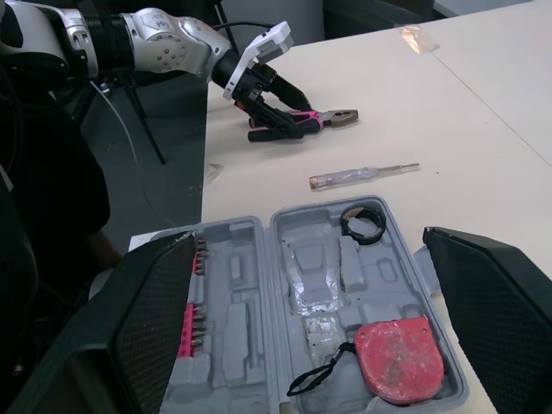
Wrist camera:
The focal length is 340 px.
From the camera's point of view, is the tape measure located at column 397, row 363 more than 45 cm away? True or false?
False.
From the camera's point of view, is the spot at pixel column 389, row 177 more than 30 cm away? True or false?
True.
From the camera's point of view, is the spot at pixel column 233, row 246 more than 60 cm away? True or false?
False.
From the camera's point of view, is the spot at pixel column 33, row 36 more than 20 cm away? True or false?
True.
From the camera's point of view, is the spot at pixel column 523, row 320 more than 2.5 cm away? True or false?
True.
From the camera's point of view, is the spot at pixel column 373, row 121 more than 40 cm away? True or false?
True.
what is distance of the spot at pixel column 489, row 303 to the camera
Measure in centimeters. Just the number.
7.1
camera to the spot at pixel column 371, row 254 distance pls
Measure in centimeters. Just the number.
31.6
